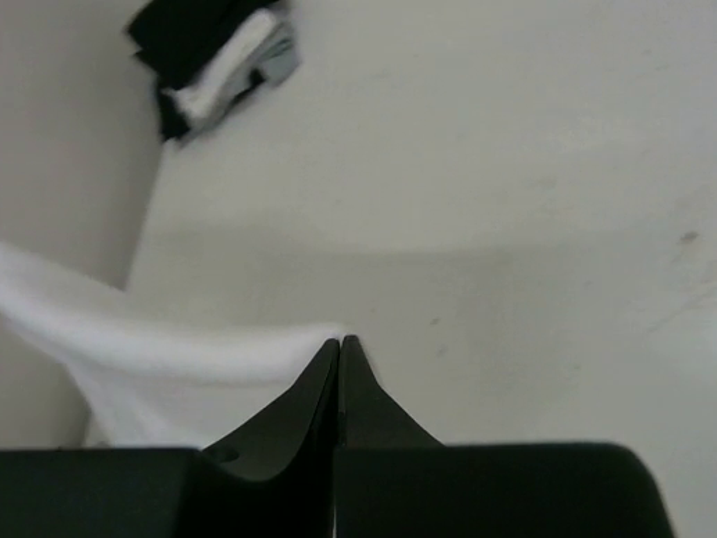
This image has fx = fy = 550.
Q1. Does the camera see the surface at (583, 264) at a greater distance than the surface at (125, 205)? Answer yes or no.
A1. no

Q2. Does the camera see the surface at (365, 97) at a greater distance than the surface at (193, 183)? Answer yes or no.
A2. no

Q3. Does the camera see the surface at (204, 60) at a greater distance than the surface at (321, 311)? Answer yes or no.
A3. yes

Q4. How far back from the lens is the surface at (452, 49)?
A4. That's 55.1 cm.

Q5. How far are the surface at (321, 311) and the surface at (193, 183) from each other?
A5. Just about 34.0 cm.

